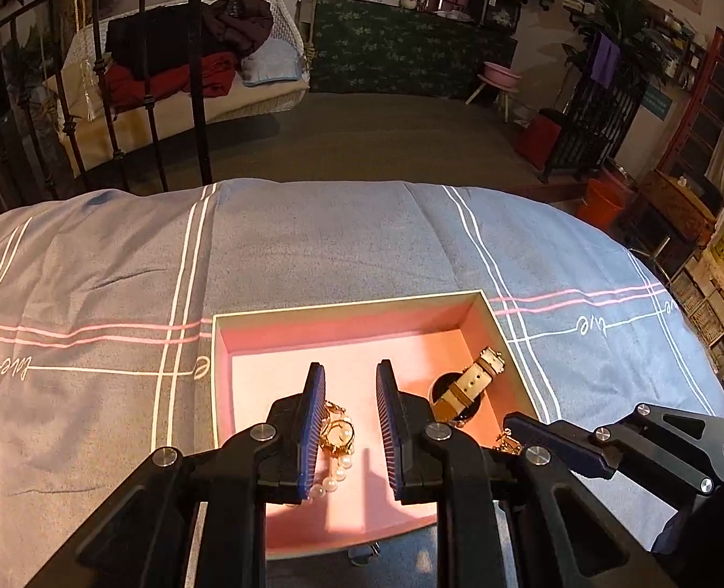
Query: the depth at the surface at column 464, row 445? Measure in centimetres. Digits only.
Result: 7.4
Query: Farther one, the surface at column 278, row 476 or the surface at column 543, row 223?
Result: surface at column 543, row 223
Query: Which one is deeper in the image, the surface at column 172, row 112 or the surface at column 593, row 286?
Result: surface at column 172, row 112
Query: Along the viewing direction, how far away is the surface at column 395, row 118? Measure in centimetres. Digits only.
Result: 184.9
